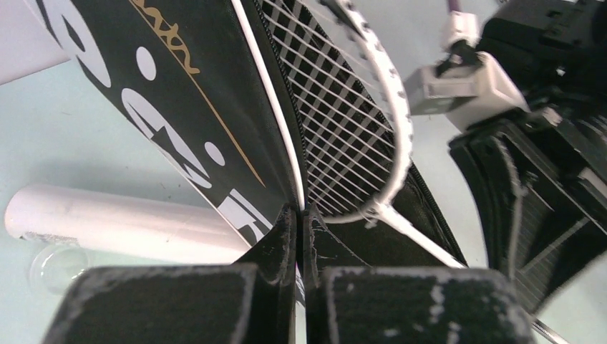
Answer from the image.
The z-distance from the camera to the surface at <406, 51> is 463 mm.
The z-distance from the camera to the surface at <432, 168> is 421 mm.
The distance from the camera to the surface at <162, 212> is 335 mm.
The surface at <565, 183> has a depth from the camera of 179 mm.
